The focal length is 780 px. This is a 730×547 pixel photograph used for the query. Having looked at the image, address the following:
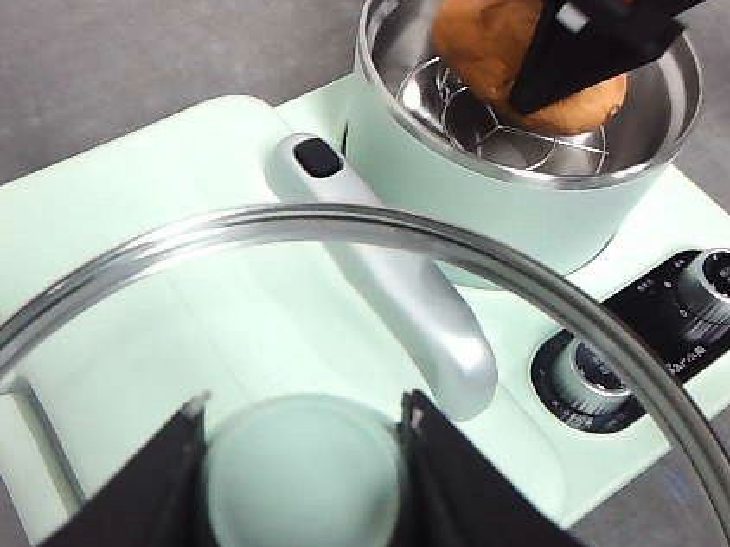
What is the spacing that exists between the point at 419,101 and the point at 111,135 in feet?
0.667

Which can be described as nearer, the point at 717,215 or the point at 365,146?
the point at 365,146

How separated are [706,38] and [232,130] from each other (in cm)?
39.4

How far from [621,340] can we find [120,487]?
0.101 meters

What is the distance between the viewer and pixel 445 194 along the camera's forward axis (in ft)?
1.136

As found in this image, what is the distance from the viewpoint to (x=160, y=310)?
13.07 inches

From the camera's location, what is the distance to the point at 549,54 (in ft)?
1.141

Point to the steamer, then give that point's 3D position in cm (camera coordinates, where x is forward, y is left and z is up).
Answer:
(499,206), at (34.1, -5.7, 2.9)

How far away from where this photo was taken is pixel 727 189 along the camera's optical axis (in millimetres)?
524

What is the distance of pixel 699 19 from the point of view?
0.608 metres

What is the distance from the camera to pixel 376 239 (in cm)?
17.3

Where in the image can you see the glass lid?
[310, 220]

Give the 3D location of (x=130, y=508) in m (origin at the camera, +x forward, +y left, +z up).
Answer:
(0.095, 0.028, -0.028)

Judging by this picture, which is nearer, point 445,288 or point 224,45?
point 445,288

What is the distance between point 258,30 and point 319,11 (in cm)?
4.9

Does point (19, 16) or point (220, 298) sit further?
point (19, 16)

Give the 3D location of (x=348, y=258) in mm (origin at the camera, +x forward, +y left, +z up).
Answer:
(332, 7, 6)

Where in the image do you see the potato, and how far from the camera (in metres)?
[499, 37], 0.366 metres

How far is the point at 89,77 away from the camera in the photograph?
0.502 metres

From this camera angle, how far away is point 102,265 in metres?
0.158
